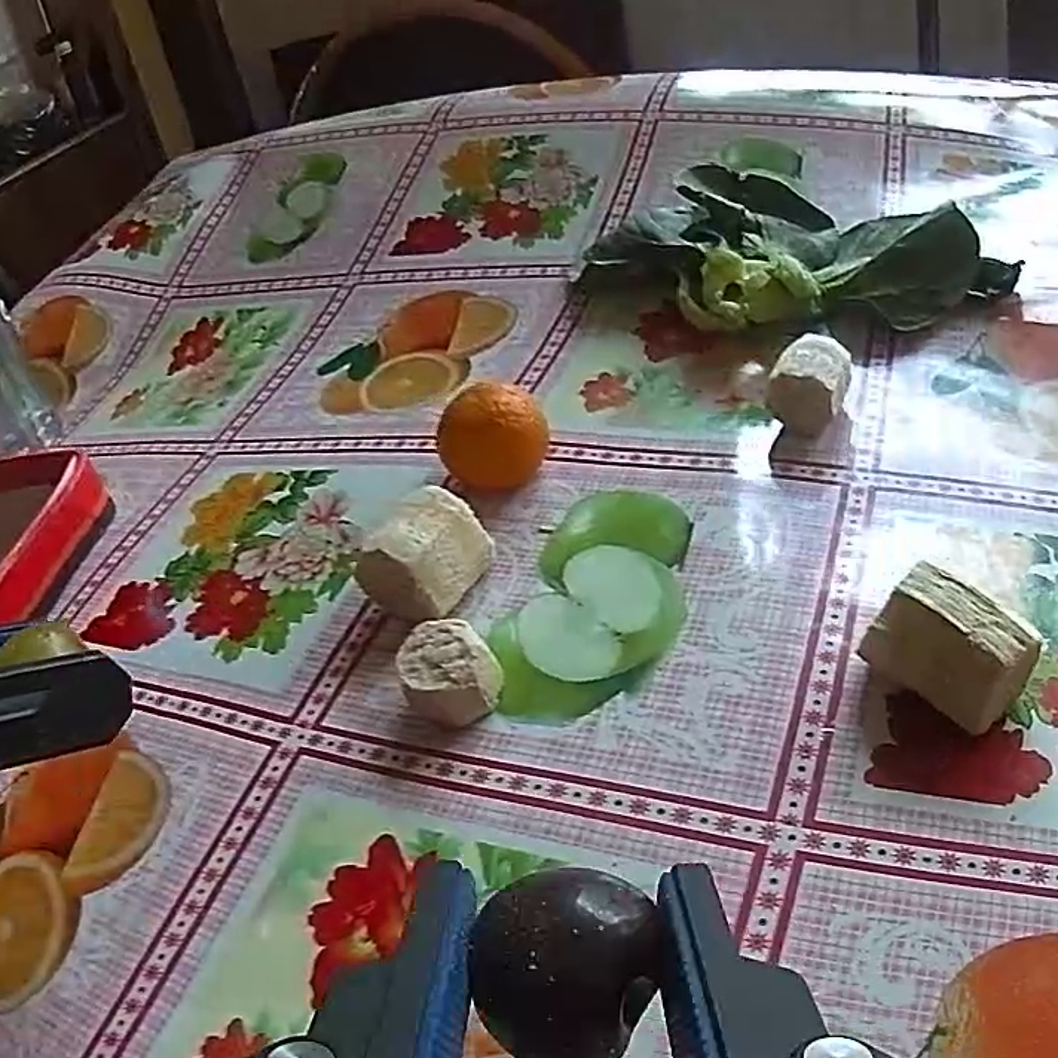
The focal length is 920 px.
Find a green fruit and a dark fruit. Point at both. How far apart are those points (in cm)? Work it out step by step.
Green fruit: pixel (629, 519), depth: about 26.0 cm
Dark fruit: pixel (563, 947), depth: about 10.3 cm
Offset in the image plane: about 7.5 cm
Depth offset = 26.0 - 10.3 = 15.7 cm
Total distance = sqrt(offset in the image plane^2 + depth offset^2) = sqrt(7.5^2 + 15.7^2) = 17.4 cm
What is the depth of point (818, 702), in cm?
20.2
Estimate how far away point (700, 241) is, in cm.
32.7
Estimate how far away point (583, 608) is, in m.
0.24
